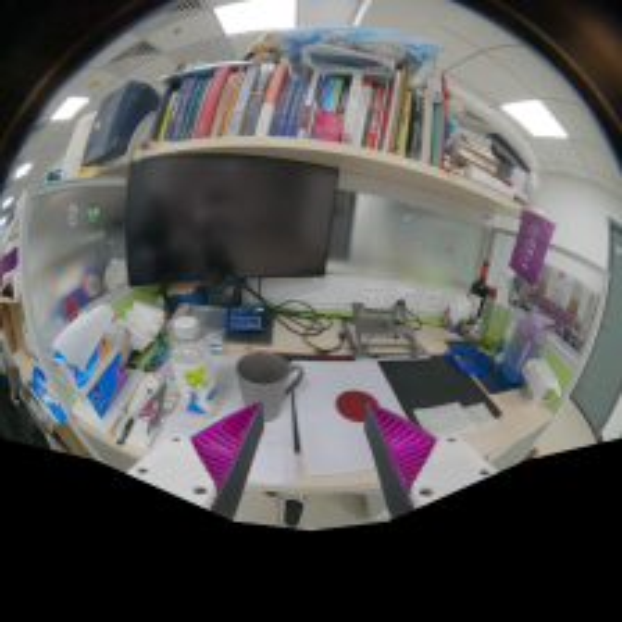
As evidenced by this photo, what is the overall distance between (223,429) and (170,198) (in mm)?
557

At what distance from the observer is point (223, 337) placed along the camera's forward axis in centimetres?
59.6

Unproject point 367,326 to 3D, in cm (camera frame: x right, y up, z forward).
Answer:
(15.7, -4.7, 67.6)

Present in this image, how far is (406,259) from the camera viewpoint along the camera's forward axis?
0.782 metres

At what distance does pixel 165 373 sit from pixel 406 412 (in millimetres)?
504

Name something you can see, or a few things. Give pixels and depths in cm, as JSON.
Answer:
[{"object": "large dark monitor", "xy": [231, 217], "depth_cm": 54.2}, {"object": "grey cup", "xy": [270, 376], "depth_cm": 41.5}, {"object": "white desk", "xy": [340, 481], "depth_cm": 28.8}, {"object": "flat red disc", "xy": [356, 406], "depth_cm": 43.8}, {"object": "thin dark stick", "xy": [292, 423], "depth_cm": 39.2}, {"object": "black notebook", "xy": [437, 384], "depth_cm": 51.4}]

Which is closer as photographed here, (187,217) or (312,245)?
(187,217)

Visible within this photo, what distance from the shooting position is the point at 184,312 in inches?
23.24

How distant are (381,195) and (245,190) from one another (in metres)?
0.418

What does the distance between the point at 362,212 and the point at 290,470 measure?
706mm

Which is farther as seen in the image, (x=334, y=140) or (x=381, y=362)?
(x=381, y=362)

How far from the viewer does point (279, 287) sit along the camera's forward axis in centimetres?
76.7

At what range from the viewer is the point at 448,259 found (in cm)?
78.5

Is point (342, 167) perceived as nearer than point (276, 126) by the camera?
No

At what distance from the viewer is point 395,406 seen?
0.441 meters

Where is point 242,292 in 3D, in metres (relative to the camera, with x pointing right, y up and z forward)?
(-0.226, 0.054, 0.766)

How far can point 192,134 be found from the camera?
42.1 centimetres

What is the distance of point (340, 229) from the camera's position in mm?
731
